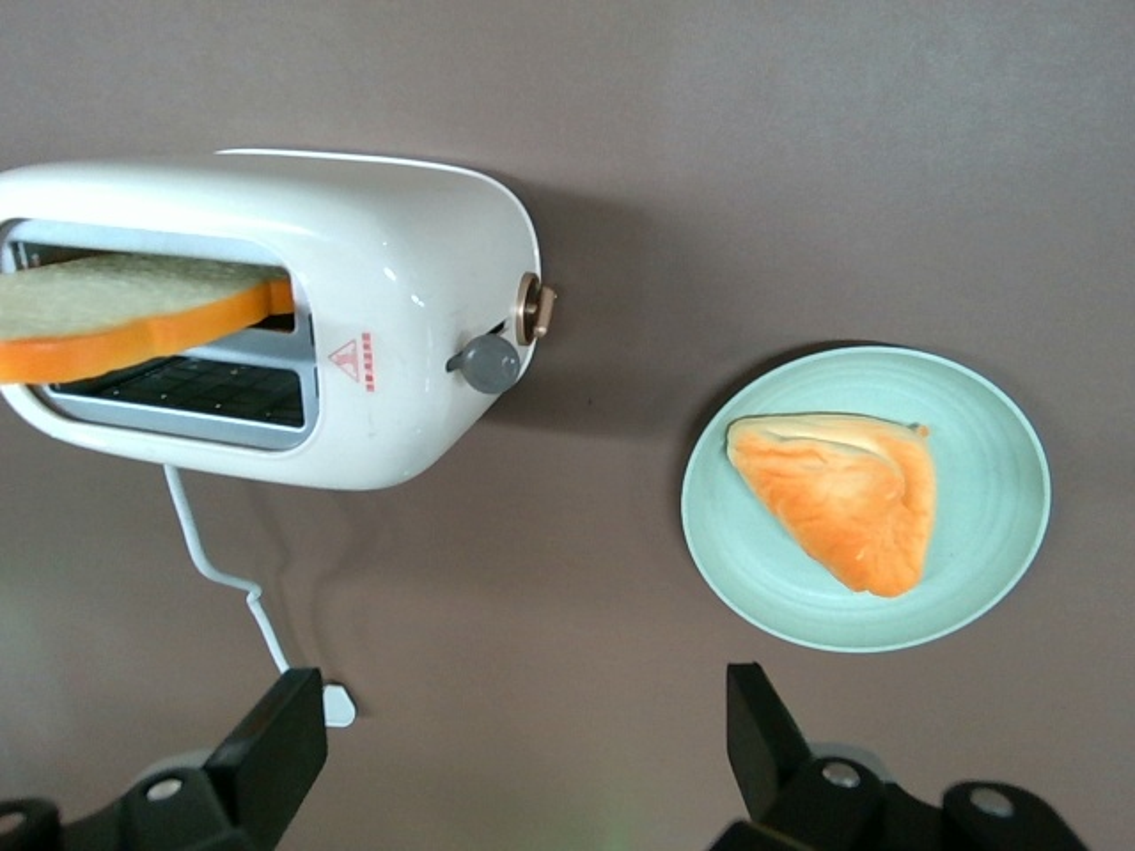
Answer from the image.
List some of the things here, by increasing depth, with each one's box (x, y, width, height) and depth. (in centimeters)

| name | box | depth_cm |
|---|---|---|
| bread slice | [0, 254, 293, 129] | 23.0 |
| white toaster | [0, 149, 553, 340] | 25.7 |
| bread slice | [727, 413, 209, 184] | 36.7 |
| light green plate | [681, 346, 371, 306] | 38.8 |

